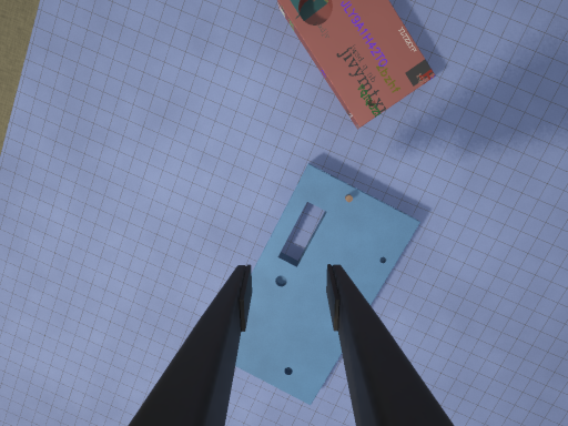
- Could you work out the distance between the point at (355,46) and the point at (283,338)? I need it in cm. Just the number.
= 21.0
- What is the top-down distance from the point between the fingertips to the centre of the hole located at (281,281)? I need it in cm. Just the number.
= 4.1
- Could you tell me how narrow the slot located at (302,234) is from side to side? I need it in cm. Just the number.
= 1.6
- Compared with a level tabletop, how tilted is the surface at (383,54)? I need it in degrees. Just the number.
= 0
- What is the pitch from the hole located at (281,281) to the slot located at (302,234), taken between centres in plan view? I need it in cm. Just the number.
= 3.8
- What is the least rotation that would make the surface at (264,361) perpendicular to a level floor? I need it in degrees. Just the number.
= 90
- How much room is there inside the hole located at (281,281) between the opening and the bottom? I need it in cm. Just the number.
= 0.6
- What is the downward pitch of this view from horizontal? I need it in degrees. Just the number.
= 80
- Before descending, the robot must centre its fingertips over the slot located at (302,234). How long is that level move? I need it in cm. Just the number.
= 0.5
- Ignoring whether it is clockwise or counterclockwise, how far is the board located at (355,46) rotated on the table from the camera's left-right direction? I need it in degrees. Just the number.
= 56
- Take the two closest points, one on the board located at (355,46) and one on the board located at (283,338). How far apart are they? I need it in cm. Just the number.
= 3.7
